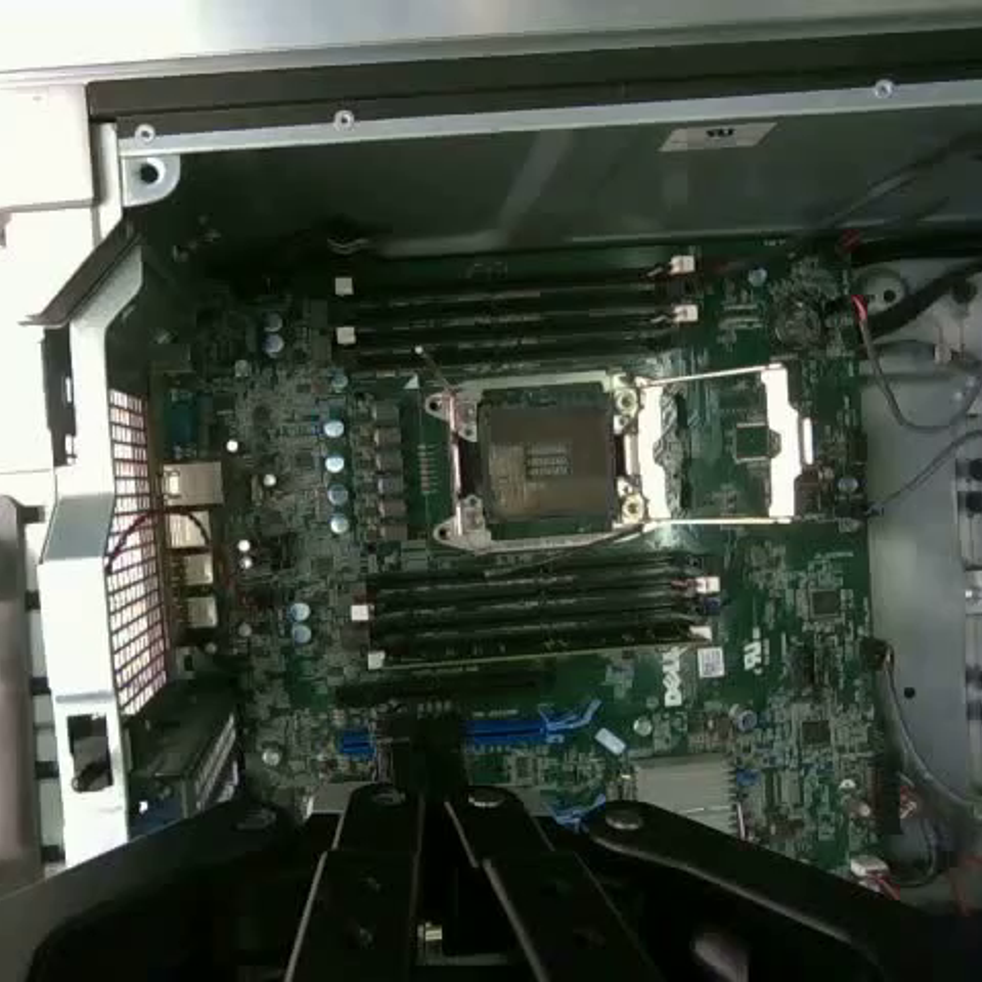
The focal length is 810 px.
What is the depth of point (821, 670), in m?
0.359
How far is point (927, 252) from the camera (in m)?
0.369
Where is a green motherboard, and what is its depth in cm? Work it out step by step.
Pixel: (532, 530)
Edge pixels: (178, 581), (867, 552)
Apparent size = sqrt((867 - 178)^2 + (581 - 552)^2) = 690 px
Actual size ≈ 30.4 cm
Depth = focal length * actual size / apparent size = 810 * 30.4 / 690 = 35.7 cm
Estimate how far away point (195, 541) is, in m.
0.326
